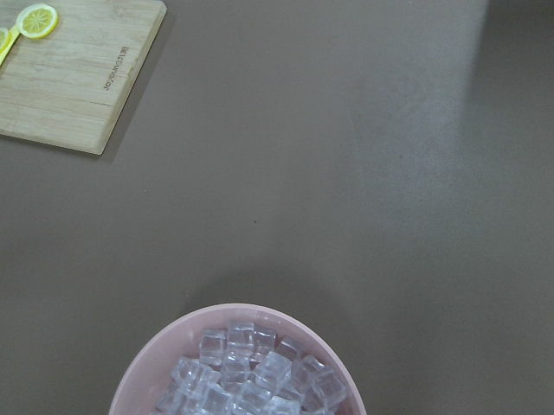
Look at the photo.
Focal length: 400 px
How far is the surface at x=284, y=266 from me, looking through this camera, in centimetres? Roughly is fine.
42 cm
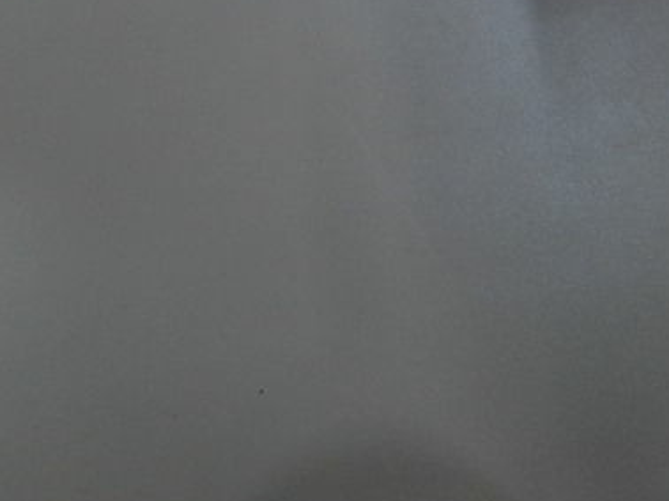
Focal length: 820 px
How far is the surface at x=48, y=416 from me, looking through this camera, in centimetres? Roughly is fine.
51 cm
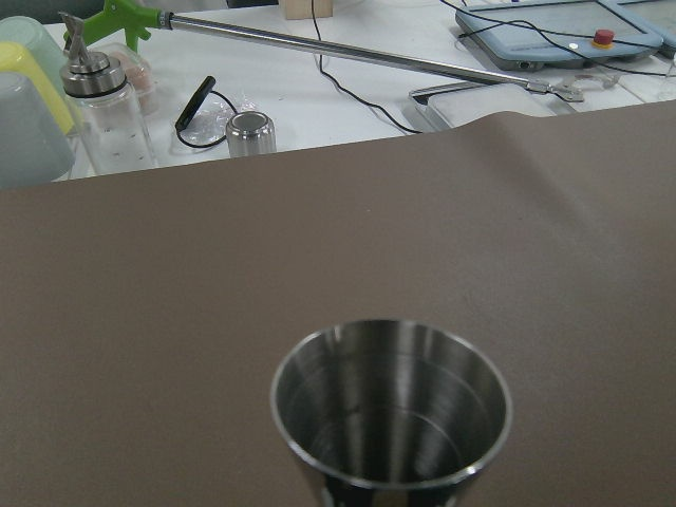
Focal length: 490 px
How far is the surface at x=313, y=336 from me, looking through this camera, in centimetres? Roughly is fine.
18 cm
